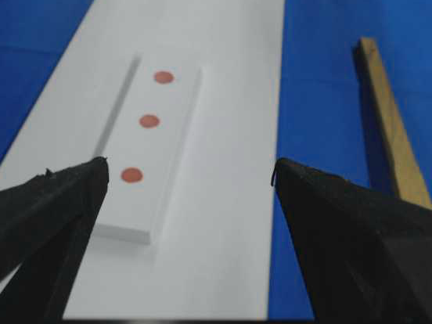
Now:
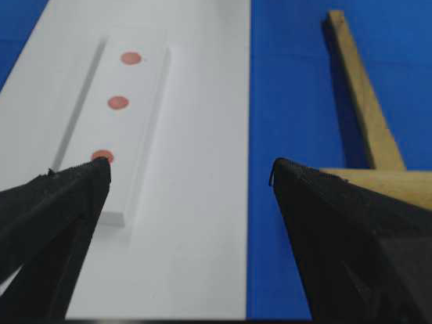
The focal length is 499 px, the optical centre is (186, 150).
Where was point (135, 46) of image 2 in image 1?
[168, 66]
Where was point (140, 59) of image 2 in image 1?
[172, 78]
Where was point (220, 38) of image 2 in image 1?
[251, 61]
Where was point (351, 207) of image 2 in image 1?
on the gripper
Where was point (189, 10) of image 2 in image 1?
[222, 31]
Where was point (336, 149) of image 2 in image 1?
[362, 179]
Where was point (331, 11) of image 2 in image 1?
[363, 39]
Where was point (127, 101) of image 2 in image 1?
[158, 120]
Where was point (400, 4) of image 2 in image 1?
out of view
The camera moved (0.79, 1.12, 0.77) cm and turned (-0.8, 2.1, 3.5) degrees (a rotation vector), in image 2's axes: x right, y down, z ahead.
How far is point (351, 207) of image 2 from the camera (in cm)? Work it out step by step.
Same point in image 1: it moves with the camera, so can't triangulate
Depth by eye ≈ 11.0 cm
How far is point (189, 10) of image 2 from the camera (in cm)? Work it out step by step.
Same point in image 1: (222, 31)
Lens distortion: small
Corrected for the turn = (222, 31) rotated by (0.8, -2.1, -3.5) degrees = (196, 22)
Shift in y = 22 - 10 = 12 px
Pixels from centre = 22 - 150 = -128 px
Depth = (focal length * move down - pixels from centre * move ahead) / shift = (499 * 1.12 - (-128) * 0.77) / 12 = (558.88 - (-98.56)) / 12 = 657.44 / 12 = 54.8 cm
